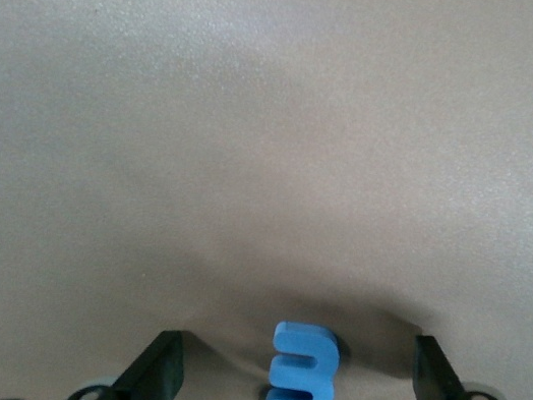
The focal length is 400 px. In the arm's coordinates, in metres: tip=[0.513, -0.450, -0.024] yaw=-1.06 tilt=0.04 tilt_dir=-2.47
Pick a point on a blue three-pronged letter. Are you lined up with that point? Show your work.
Blue three-pronged letter: at (301, 377)
Where the gripper would land: (298, 354)
Gap right in the picture ≈ 0.002 m
Gap up in the picture ≈ 0.004 m
Picture right, in the arm's axes = (cos(yaw), sin(yaw)) = (cos(-1.06), sin(-1.06)) = (0.489, -0.872)
Picture up, in the arm's axes = (-sin(yaw), cos(yaw)) = (0.872, 0.489)
Move = gap right · picture right + gap up · picture up = 0.002 · (0.489, -0.872) + 0.004 · (0.872, 0.489) = (0.004, 0.000) m
Goal = tip + move = (0.513, -0.450) + (0.004, 0.000) = (0.517, -0.450) m
Distance to move = √(0.004² + 0.000²) = 0.004 m
Lined up (within 0.02 m)? 0.004 < 0.02, so yes
